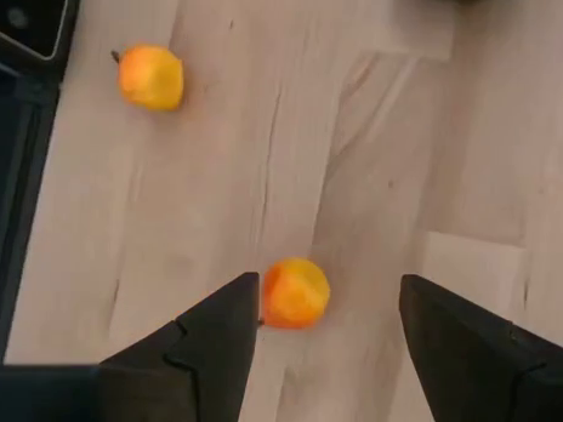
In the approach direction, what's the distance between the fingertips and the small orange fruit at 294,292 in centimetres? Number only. 4.0
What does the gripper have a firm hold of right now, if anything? Nothing; its jaws are open
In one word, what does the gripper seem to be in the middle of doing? Picking
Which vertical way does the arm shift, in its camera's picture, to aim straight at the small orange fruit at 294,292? down
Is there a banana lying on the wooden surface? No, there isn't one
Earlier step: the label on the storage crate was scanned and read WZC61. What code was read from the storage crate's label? WZC61
